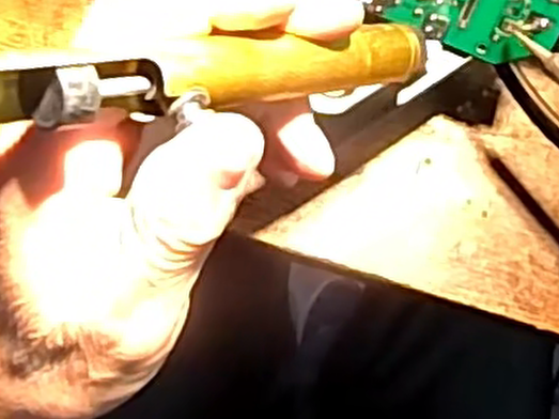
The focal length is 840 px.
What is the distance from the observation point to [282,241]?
31.3cm

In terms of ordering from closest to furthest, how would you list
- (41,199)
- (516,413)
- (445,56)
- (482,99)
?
(41,199)
(445,56)
(482,99)
(516,413)

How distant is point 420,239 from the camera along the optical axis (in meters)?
0.316

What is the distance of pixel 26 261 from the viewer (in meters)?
0.207

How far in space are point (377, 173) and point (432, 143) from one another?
0.079 feet

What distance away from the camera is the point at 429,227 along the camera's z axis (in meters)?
0.316

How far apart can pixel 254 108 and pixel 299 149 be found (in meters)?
0.017

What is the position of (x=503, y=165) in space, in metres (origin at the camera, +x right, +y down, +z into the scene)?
(0.086, -0.017, 0.320)

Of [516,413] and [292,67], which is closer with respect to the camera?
[292,67]

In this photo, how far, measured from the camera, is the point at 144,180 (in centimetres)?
20.1

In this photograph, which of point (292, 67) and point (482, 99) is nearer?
point (292, 67)

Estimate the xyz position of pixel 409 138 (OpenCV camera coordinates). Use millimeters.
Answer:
(50, -27, 321)

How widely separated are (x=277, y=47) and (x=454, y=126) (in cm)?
12.5

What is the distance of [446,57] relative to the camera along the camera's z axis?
0.292 meters

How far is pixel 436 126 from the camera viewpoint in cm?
32.1

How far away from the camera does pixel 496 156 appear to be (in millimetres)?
321

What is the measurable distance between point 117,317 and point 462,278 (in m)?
0.148

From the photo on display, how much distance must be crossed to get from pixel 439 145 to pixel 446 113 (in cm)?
1.3

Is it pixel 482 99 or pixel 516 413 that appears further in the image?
pixel 516 413

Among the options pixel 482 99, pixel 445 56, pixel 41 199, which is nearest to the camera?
pixel 41 199

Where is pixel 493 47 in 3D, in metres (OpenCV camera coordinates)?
(0.074, -0.056, 0.284)

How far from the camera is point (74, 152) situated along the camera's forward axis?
20.1 centimetres

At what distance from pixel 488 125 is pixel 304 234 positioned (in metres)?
0.083
